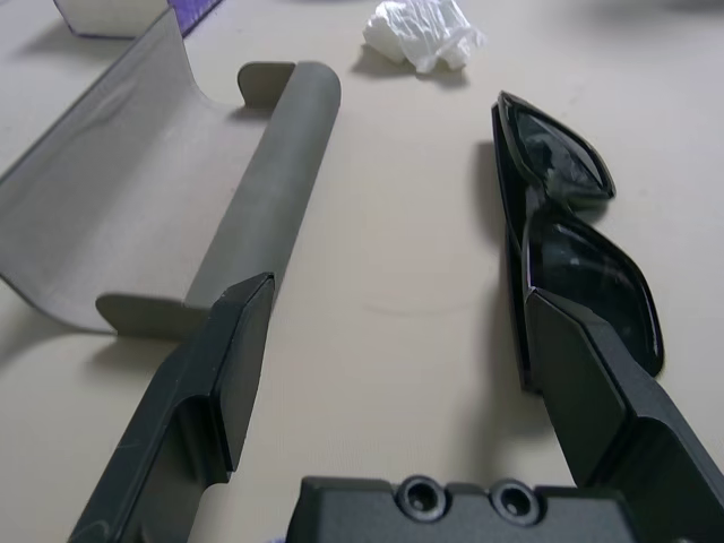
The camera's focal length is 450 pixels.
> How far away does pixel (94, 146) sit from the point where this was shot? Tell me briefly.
Along the camera's viewing axis, pixel (94, 146) is 17.6 cm out.
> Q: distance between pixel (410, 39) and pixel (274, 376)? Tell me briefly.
The distance from pixel (410, 39) to pixel (274, 376) is 21.8 cm.
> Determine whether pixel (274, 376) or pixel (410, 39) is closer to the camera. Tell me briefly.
Depth-wise, of pixel (274, 376) and pixel (410, 39), the nearer is pixel (274, 376).
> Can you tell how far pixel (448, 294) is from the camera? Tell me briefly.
From where the picture was taken, pixel (448, 294) is about 17.4 cm away.
